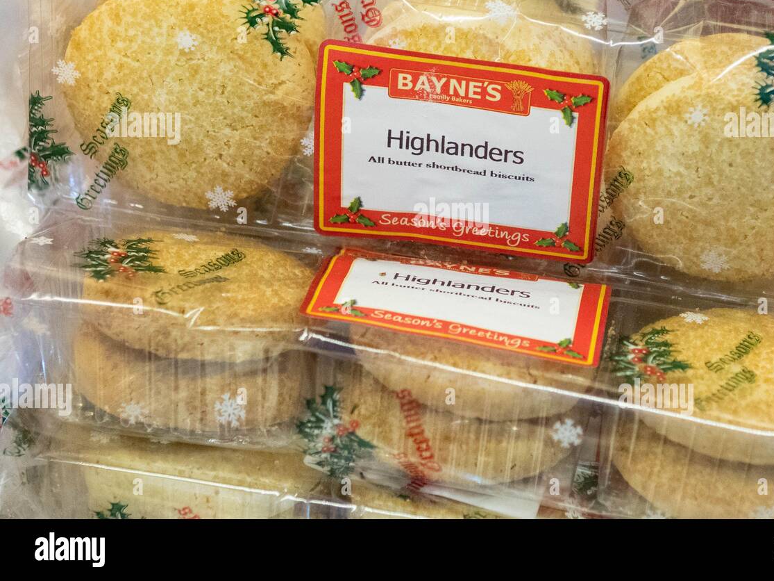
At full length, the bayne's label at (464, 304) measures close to 7.0 cm.
